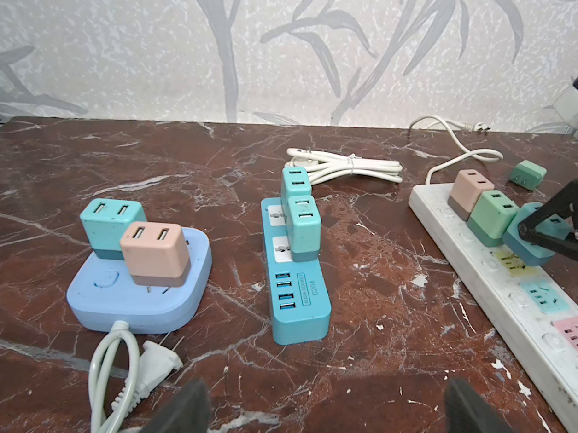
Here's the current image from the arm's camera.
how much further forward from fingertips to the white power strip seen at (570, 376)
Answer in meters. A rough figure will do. 0.10
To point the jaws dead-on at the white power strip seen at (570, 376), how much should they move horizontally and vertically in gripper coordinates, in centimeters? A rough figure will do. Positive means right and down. [+19, +13]
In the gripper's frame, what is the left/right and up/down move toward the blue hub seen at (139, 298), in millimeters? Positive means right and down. [-149, +78]
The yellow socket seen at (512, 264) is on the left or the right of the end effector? right
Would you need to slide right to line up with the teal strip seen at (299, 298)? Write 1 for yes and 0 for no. 0
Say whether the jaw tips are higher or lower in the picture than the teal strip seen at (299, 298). lower
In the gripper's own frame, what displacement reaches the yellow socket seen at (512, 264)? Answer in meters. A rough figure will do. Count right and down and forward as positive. [+0.20, +0.10, +0.21]
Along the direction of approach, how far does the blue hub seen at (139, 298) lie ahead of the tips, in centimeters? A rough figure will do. 14
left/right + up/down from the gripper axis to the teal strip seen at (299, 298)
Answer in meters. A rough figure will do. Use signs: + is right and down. [-0.02, +0.09]
